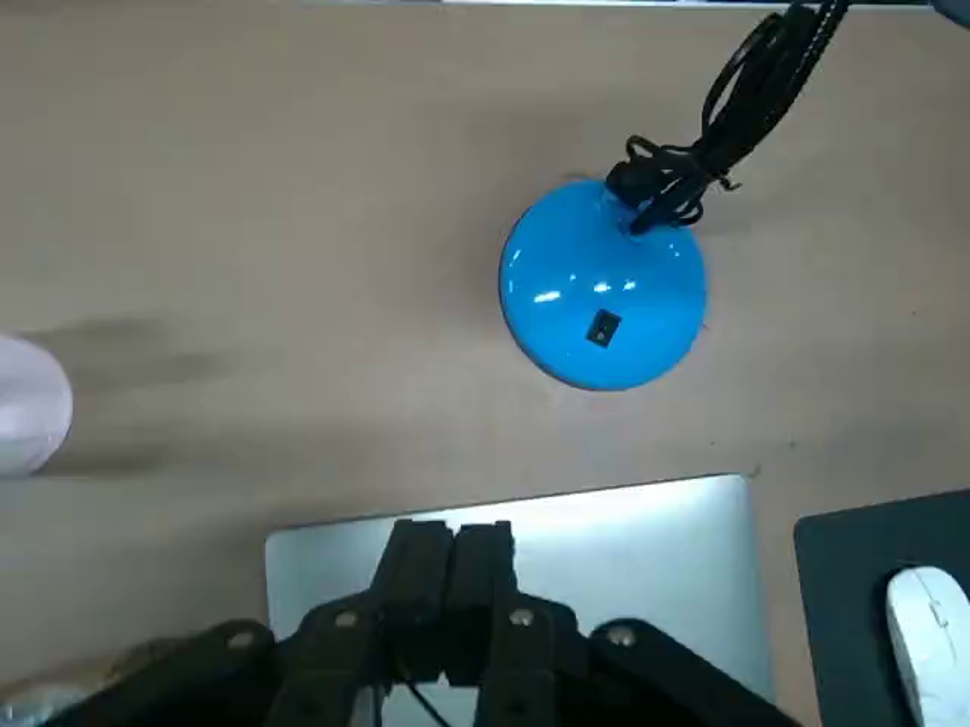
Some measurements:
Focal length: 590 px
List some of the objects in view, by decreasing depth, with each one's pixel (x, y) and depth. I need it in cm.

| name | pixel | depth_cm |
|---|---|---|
| black mouse pad | [846, 559] | 40.3 |
| white computer mouse | [928, 611] | 38.6 |
| silver laptop | [678, 556] | 37.6 |
| blue desk lamp | [602, 282] | 37.5 |
| white cup | [35, 391] | 31.1 |

